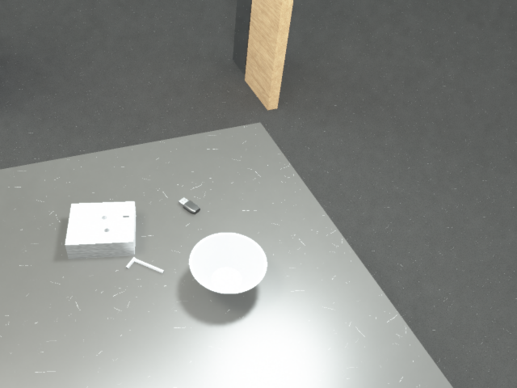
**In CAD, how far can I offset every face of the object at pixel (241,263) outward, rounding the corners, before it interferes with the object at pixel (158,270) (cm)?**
5.5 cm

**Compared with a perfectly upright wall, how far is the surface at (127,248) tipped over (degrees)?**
0 degrees

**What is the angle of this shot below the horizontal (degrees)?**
43 degrees

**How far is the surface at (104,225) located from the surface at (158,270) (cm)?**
10.3 cm

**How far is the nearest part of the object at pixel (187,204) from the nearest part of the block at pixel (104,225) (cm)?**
7.0 cm

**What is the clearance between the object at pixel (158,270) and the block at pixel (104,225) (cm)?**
0.5 cm

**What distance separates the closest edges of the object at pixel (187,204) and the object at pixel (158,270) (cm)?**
11.6 cm

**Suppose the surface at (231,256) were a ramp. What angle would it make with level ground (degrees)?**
55 degrees

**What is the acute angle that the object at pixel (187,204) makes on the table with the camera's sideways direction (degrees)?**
39 degrees

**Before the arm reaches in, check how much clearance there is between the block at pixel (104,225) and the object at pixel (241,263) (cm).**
8.9 cm

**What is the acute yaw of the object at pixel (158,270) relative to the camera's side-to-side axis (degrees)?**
23 degrees

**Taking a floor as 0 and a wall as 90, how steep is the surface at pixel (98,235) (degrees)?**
0 degrees

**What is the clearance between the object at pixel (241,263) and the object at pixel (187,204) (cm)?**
9.5 cm

